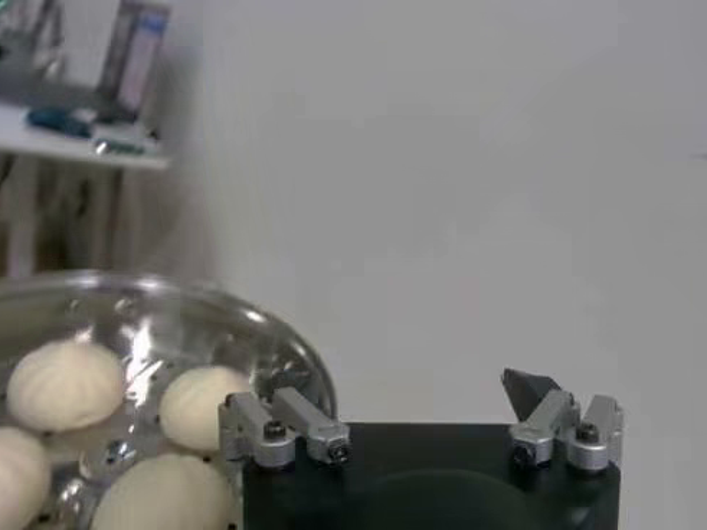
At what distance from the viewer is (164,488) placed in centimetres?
27.8

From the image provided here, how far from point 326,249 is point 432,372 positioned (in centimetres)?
25.6

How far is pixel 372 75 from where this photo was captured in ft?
2.010

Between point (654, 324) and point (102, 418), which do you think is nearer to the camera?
point (654, 324)

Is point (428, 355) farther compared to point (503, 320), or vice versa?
point (428, 355)

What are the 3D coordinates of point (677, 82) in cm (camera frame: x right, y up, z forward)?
(24.1, 13.5, 32.9)

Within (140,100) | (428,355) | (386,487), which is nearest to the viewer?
(386,487)

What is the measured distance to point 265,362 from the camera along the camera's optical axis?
441 millimetres

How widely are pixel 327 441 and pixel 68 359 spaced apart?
30.5 centimetres

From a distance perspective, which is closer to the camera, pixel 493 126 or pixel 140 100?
pixel 493 126

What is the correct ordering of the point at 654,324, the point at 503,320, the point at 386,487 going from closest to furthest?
the point at 386,487 → the point at 654,324 → the point at 503,320

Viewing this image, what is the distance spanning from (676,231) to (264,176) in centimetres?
66.0

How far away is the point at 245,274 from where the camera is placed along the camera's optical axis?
89.6 cm

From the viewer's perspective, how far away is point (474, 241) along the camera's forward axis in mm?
479

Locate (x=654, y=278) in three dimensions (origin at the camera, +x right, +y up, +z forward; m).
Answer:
(0.228, -0.010, 0.338)

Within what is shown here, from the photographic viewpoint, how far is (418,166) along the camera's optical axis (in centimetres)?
54.4

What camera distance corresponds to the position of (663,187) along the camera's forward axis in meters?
0.335

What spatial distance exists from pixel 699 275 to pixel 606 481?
25.3 cm

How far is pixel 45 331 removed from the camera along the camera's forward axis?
1.394 ft

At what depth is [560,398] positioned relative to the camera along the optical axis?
174 mm

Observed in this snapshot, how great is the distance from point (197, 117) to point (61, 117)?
29.5cm

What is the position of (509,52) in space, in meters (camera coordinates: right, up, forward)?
(0.152, 0.207, 0.447)

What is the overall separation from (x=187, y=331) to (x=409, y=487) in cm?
38.6
